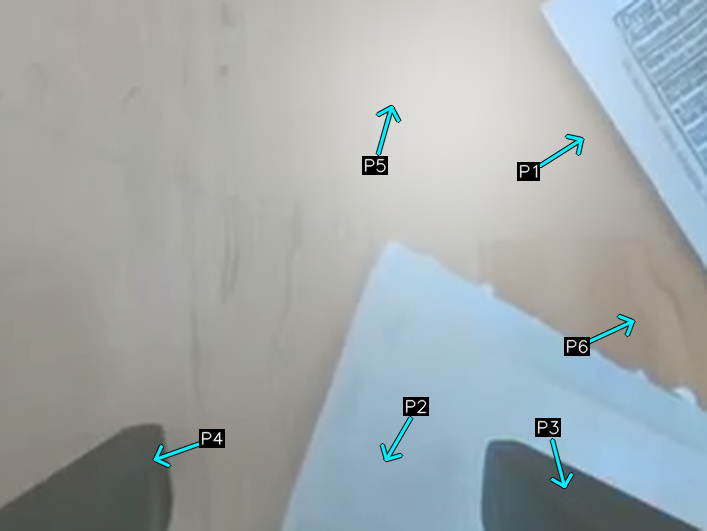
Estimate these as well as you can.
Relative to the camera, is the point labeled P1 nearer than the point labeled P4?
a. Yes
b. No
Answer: b
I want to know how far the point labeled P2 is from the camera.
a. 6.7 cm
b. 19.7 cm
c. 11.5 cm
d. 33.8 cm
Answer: c
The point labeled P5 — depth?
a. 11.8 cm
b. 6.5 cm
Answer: a
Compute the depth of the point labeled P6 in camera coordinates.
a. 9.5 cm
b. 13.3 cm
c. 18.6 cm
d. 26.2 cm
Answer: b
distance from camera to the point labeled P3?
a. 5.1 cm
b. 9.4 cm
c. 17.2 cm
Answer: b
